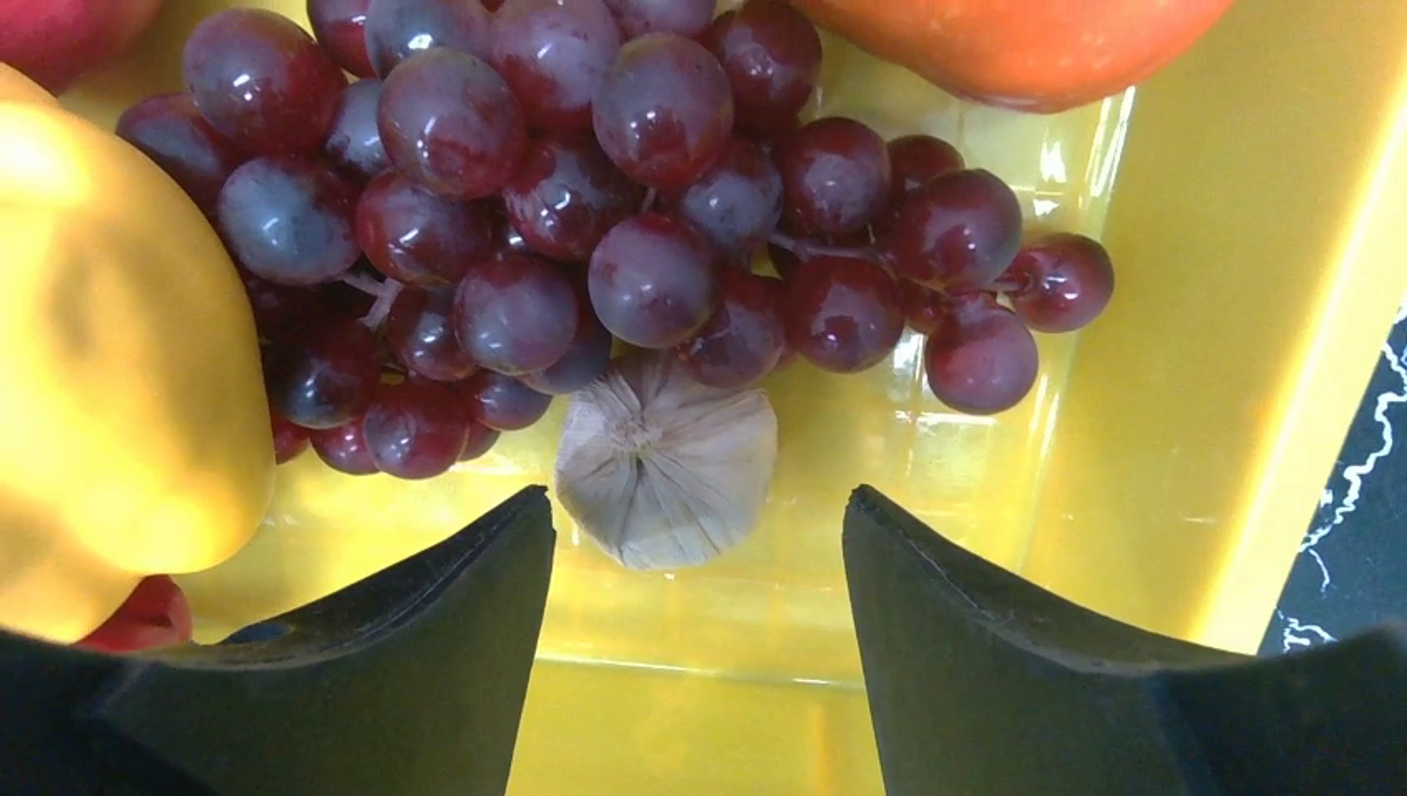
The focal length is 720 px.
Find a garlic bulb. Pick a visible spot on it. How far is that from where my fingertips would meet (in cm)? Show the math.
Where the fingertips would meet: pixel (695, 497), depth ≈ 14.9 cm
Garlic bulb: pixel (669, 466), depth ≈ 14.0 cm
Forward = object depth - fingertip depth = 14.0 - 14.9 = -0.9 cm
Right of the fingertips ≈ -0.5 cm
Down from the fingertips ≈ -0.7 cm
Total distance = √(forward² + right² + down²) = √((-0.9)² + (-0.5)² + (-0.7)²) = 1.2 cm
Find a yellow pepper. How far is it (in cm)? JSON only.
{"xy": [116, 332], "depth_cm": 9.1}
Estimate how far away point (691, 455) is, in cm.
13.9
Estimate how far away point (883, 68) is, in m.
0.14
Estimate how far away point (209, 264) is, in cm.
10.3
